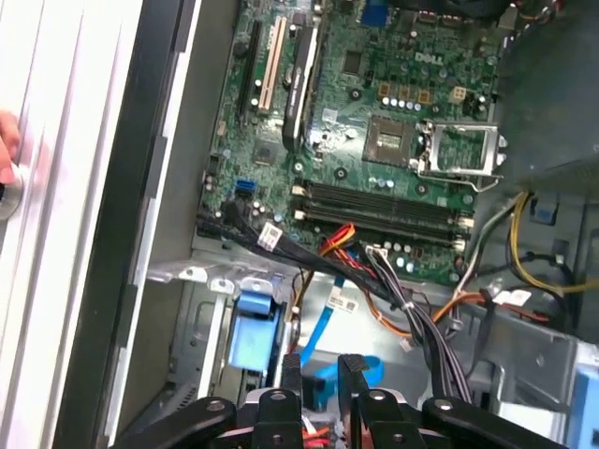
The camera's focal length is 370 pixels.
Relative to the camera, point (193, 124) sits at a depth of 0.273 metres.
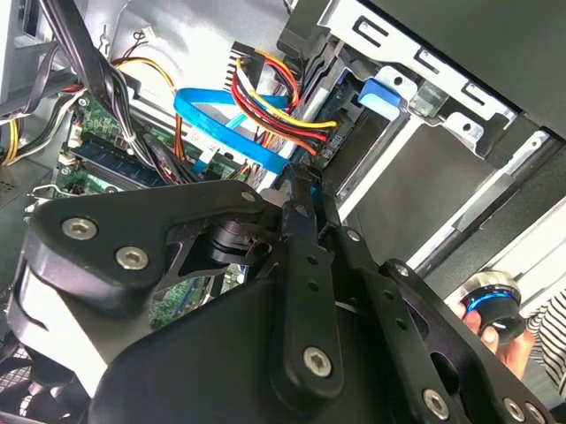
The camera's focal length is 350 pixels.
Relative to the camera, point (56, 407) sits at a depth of 0.303 metres.
